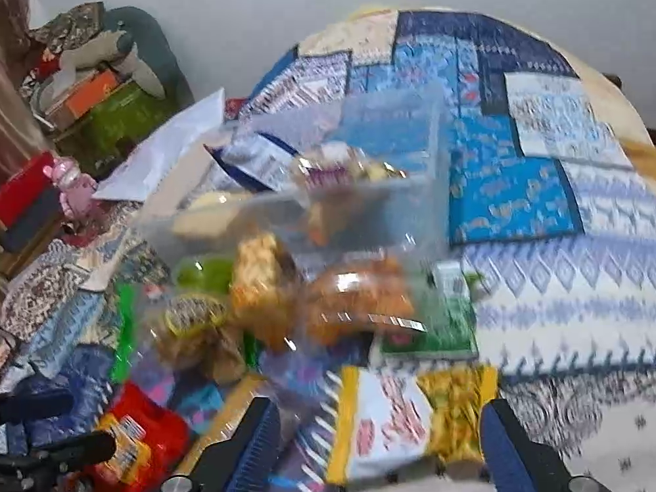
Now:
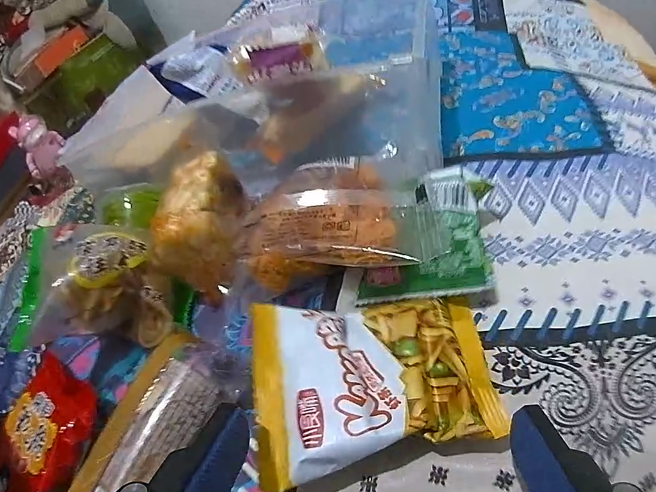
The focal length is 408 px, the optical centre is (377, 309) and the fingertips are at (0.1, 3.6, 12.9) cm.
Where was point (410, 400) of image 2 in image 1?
[432, 432]
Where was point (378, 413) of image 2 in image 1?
[409, 438]
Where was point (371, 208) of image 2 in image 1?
[395, 290]
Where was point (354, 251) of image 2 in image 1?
[384, 321]
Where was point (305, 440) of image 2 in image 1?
[360, 452]
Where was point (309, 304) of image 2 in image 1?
[350, 356]
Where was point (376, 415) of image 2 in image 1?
[408, 439]
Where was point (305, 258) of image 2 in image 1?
[350, 325]
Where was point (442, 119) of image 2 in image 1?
[449, 207]
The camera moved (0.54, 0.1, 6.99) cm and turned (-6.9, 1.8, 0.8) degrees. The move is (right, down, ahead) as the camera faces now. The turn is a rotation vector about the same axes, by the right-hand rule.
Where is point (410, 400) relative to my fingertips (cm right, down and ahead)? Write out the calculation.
Match in image 1: (432, 432)
Lens distortion: too large to triangulate
Estimated depth ≈ 12.6 cm
Right of the camera = (x - centre x) * depth / focal length = (410 - 377) * 12.6 / 408 = 1.0 cm
Down from the camera = (y - centre y) * depth / focal length = (400 - 309) * 12.6 / 408 = 2.8 cm
Offset = (right, down, depth) - fingertips = (1.0, 2.8, 12.6) - (0.1, 3.6, 12.9) = (0.9, -0.8, -0.3) cm
Would closing now pinch that exact spot? yes
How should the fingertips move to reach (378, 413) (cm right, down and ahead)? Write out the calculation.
Match in image 1: (409, 438)
Lens distortion: too large to triangulate
Estimated depth ≈ 12.3 cm
Right of the camera = (x - centre x) * depth / focal length = (378 - 377) * 12.3 / 408 = 0.0 cm
Down from the camera = (y - centre y) * depth / focal length = (413 - 309) * 12.3 / 408 = 3.1 cm
Offset = (right, down, depth) - fingertips = (0.0, 3.1, 12.3) - (0.1, 3.6, 12.9) = (-0.1, -0.5, -0.6) cm
Would closing now pinch that exact spot? yes
